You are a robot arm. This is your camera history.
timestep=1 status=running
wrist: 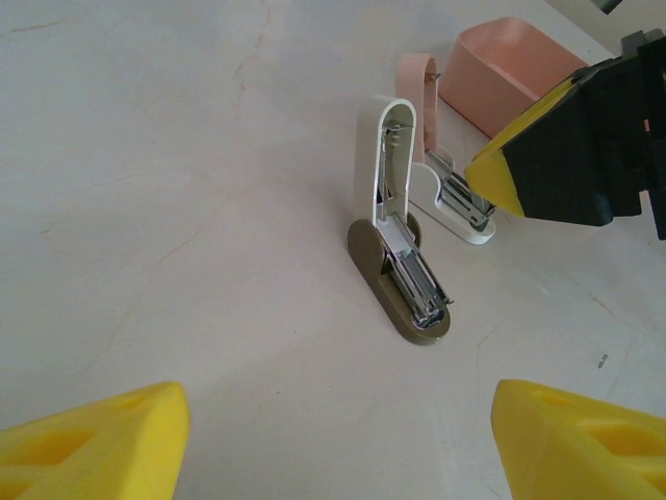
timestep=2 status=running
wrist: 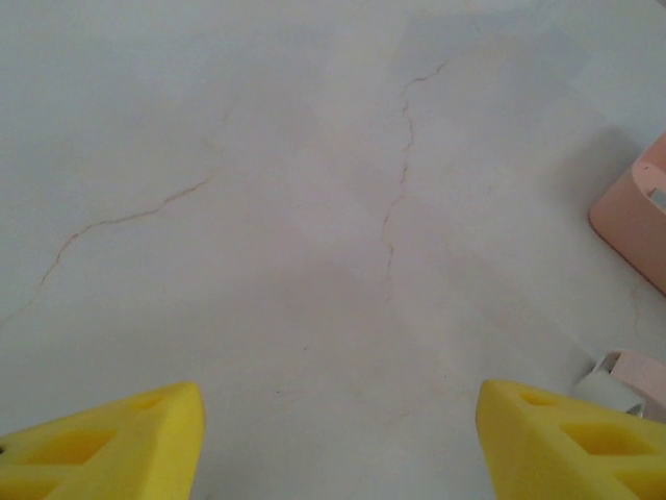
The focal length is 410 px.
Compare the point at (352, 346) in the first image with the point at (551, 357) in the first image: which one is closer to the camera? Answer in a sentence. It looks like the point at (352, 346) in the first image is nearer.
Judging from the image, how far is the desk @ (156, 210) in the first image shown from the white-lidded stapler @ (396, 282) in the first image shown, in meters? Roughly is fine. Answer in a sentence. It's about 0.11 m.
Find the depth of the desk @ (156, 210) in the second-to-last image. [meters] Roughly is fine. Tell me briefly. Looks like 0.19 m.
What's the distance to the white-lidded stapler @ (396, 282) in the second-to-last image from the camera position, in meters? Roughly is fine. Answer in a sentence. The camera is 0.19 m from the white-lidded stapler @ (396, 282) in the second-to-last image.
